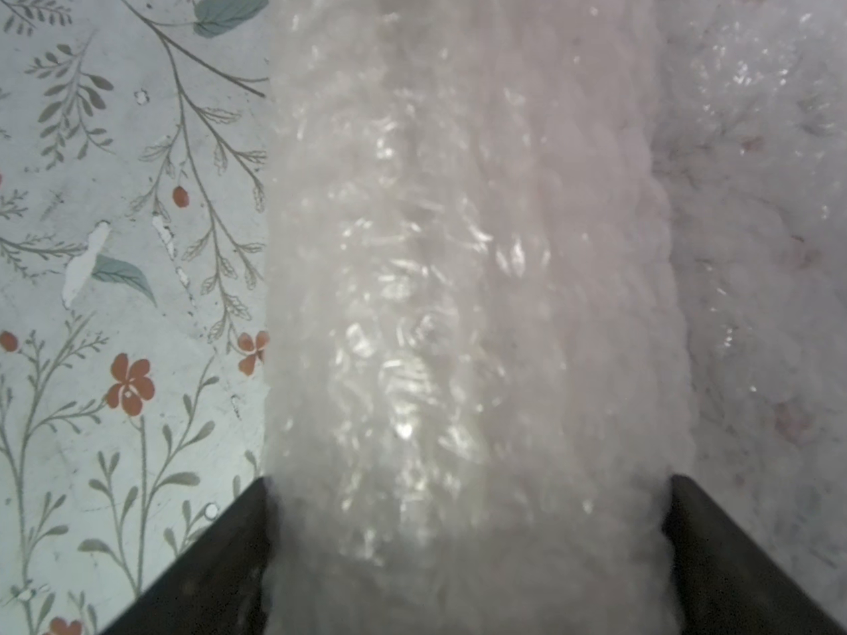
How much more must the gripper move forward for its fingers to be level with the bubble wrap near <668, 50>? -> around 4.6 inches
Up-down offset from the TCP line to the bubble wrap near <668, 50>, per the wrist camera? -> up by 3.0 inches
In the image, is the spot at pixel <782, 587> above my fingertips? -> no
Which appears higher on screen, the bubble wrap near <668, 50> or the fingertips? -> the bubble wrap near <668, 50>
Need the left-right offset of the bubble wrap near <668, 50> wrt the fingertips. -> right by 2.8 inches
